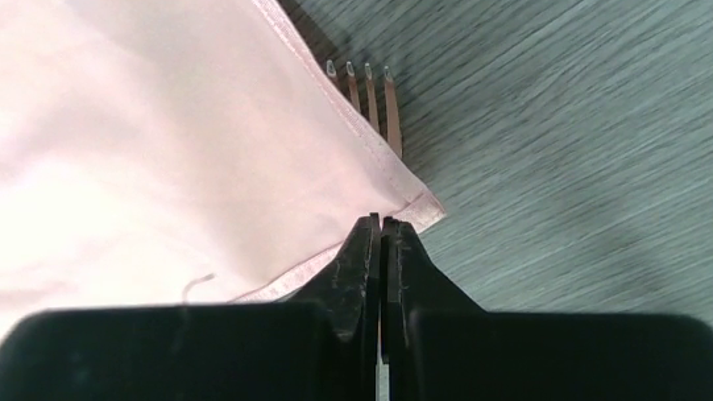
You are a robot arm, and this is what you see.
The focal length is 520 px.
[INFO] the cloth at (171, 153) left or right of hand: Left
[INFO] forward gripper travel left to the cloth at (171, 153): 4.4 cm
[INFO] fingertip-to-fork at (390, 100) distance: 3.9 cm
